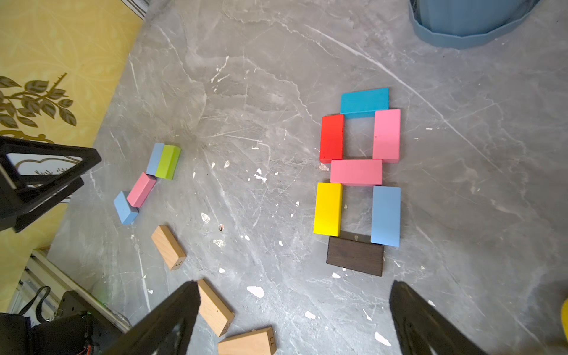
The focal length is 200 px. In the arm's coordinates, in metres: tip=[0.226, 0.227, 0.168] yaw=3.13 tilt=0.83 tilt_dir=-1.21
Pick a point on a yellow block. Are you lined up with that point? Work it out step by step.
Yellow block: at (328, 209)
Where the gripper would land, going straight down: (339, 264)
Error right in the image ≈ -0.009 m
Error up in the image ≈ 0.058 m
Image right, in the arm's axes = (cos(yaw), sin(yaw)) = (cos(3.13), sin(3.13)) = (-1.000, 0.012)
Image up, in the arm's axes = (-sin(yaw), cos(yaw)) = (-0.012, -1.000)
Move = error right * image right + error up * image up = -0.009 * (-1.000, 0.012) + 0.058 * (-0.012, -1.000) = (0.008, -0.058) m
Target = tip + move = (0.226, 0.227) + (0.008, -0.058) = (0.234, 0.169) m
Length of the move = sqrt(0.008^2 + (-0.058)^2) = 0.059 m
Lined up (within 0.02 m)? 0.059 >= 0.02, so no
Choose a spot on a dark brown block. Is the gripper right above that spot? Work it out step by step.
Dark brown block: at (355, 256)
Where the gripper would land, going straight down: (339, 264)
Error right in the image ≈ 0.018 m
Error up in the image ≈ 0.008 m
Image right, in the arm's axes = (cos(yaw), sin(yaw)) = (cos(3.13), sin(3.13)) = (-1.000, 0.012)
Image up, in the arm's axes = (-sin(yaw), cos(yaw)) = (-0.012, -1.000)
Move = error right * image right + error up * image up = 0.018 * (-1.000, 0.012) + 0.008 * (-0.012, -1.000) = (-0.018, -0.008) m
Target = tip + move = (0.226, 0.227) + (-0.018, -0.008) = (0.208, 0.219) m
Length of the move = sqrt((-0.018)^2 + (-0.008)^2) = 0.01970 m
Lined up (within 0.02 m)? 0.01970 < 0.02, so yes
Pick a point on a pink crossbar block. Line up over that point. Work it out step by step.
Pink crossbar block: at (355, 172)
Where the gripper would land, going straight down: (339, 264)
Error right in the image ≈ 0.026 m
Error up in the image ≈ 0.099 m
Image right, in the arm's axes = (cos(yaw), sin(yaw)) = (cos(3.13), sin(3.13)) = (-1.000, 0.012)
Image up, in the arm's axes = (-sin(yaw), cos(yaw)) = (-0.012, -1.000)
Move = error right * image right + error up * image up = 0.026 * (-1.000, 0.012) + 0.099 * (-0.012, -1.000) = (-0.027, -0.099) m
Target = tip + move = (0.226, 0.227) + (-0.027, -0.099) = (0.199, 0.128) m
Length of the move = sqrt((-0.027)^2 + (-0.099)^2) = 0.103 m
Lined up to begin with (within 0.02 m)? 0.103 >= 0.02, so no
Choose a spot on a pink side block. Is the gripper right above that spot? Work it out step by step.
Pink side block: at (386, 135)
Where the gripper would land, going straight down: (339, 264)
Error right in the image ≈ 0.064 m
Error up in the image ≈ 0.137 m
Image right, in the arm's axes = (cos(yaw), sin(yaw)) = (cos(3.13), sin(3.13)) = (-1.000, 0.012)
Image up, in the arm's axes = (-sin(yaw), cos(yaw)) = (-0.012, -1.000)
Move = error right * image right + error up * image up = 0.064 * (-1.000, 0.012) + 0.137 * (-0.012, -1.000) = (-0.066, -0.136) m
Target = tip + move = (0.226, 0.227) + (-0.066, -0.136) = (0.160, 0.091) m
Length of the move = sqrt((-0.066)^2 + (-0.136)^2) = 0.151 m
Lined up (within 0.02 m)? 0.151 >= 0.02, so no
